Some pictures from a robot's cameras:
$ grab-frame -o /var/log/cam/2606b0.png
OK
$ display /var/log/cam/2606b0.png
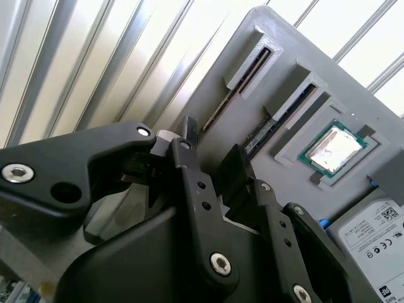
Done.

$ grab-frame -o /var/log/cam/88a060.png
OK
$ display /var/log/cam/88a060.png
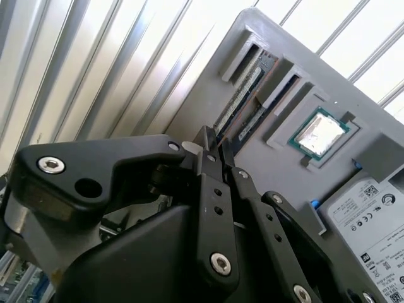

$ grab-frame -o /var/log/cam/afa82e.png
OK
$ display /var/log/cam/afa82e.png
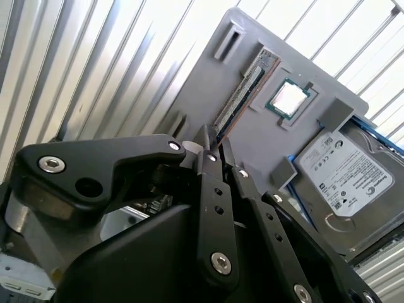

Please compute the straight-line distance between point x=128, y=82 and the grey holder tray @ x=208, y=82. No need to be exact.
Around 9 cm.
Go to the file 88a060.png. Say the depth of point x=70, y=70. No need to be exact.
Roughly 19 cm.
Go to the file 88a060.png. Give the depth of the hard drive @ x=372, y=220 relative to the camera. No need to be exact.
Estimated at 20 cm.
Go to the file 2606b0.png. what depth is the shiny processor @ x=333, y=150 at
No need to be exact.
Around 18 cm.
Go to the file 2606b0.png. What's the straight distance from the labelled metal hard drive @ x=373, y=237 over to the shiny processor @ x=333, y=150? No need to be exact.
~8 cm
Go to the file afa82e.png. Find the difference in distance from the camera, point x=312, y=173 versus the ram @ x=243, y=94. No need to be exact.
Just about 15 cm.
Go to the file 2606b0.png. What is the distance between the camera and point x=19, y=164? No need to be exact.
It's about 6 cm away.
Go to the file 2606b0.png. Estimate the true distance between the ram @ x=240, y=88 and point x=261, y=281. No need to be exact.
11 cm
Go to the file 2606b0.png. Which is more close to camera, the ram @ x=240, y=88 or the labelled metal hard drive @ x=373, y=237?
The closer one is the ram.
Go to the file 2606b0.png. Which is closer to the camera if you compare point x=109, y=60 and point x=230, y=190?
Point x=230, y=190 is closer to the camera.
